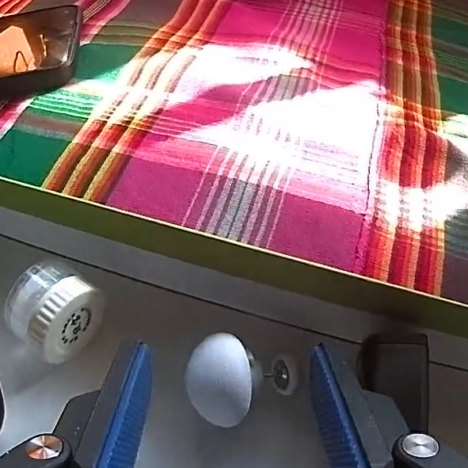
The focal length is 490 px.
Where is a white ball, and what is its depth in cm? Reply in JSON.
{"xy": [222, 373], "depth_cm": 12.1}
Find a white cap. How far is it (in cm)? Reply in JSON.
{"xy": [69, 313], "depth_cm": 13.0}
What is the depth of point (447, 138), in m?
0.212
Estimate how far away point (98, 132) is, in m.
0.208
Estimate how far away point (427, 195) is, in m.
0.192
